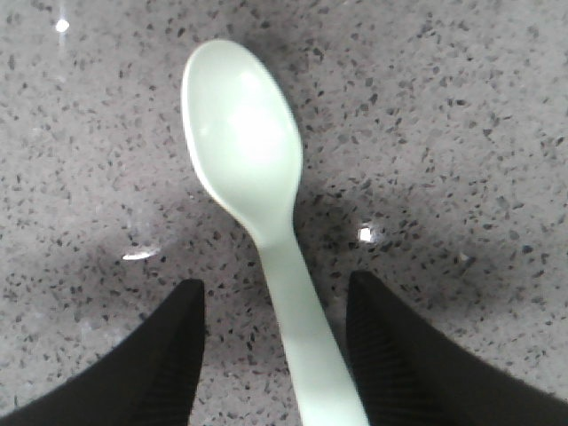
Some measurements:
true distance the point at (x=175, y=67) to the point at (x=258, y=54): 2.8 centimetres
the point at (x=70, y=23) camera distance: 14.5 centimetres
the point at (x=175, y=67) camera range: 14.5 centimetres
